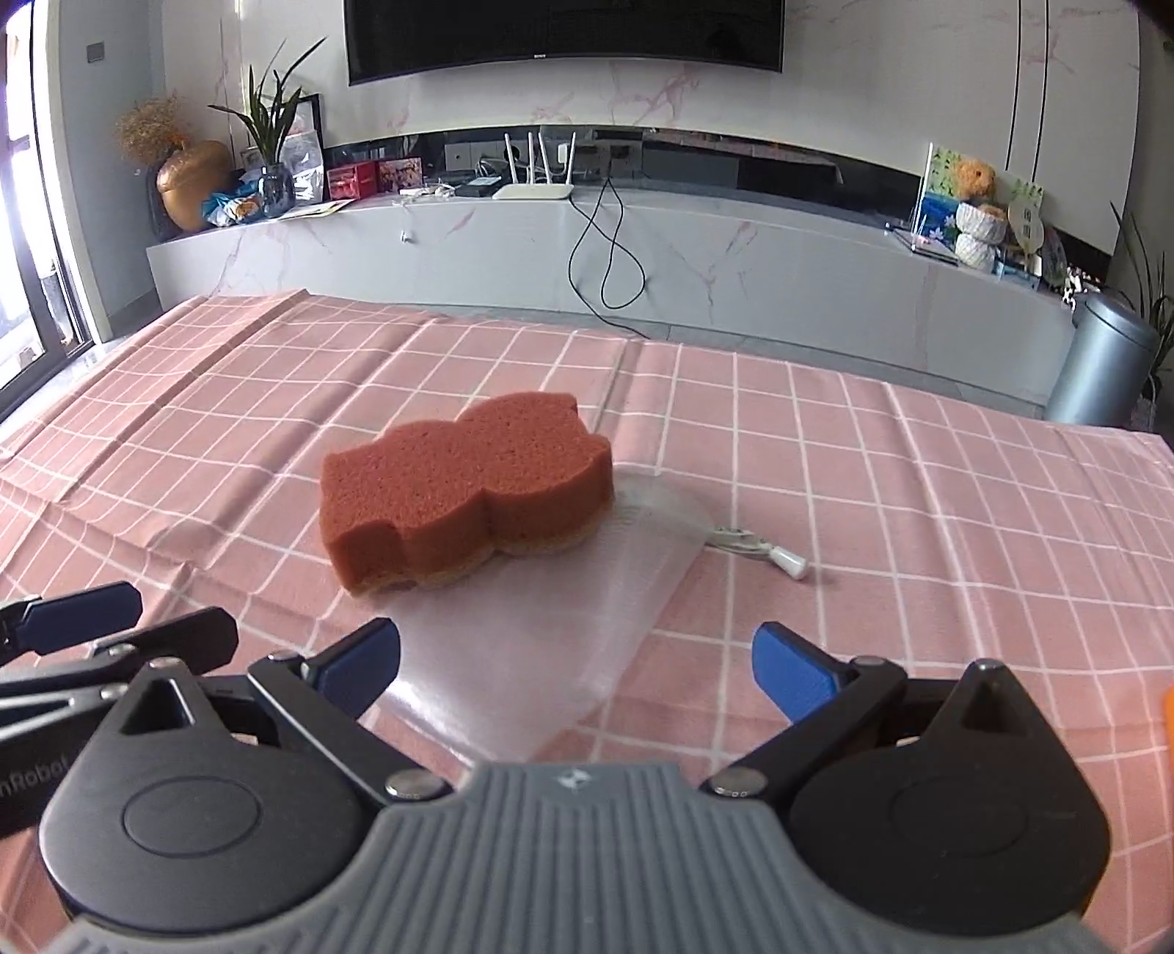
Cropping away the lower part of the picture bit by bit, which of the rust-red sponge or the brown plush toy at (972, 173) is the last to remain?
the brown plush toy
Moving straight at a fixed speed, which of the brown plush toy or the rust-red sponge would take the camera fewer seconds to touch?
the rust-red sponge
Is pulling the rust-red sponge to the left in the photo a way to move it away from the brown plush toy?
yes
With a depth crop keeping only points farther than some threshold, which of the brown plush toy or the rust-red sponge could be kept while the other is removed?
the brown plush toy
To avoid crossing, the arm entering from the image's right edge should take which object, the rust-red sponge or the brown plush toy?
the brown plush toy
If a waterline drawn on the image rose steadily from its bottom edge, which of the rust-red sponge or the brown plush toy would it reach first?
the rust-red sponge
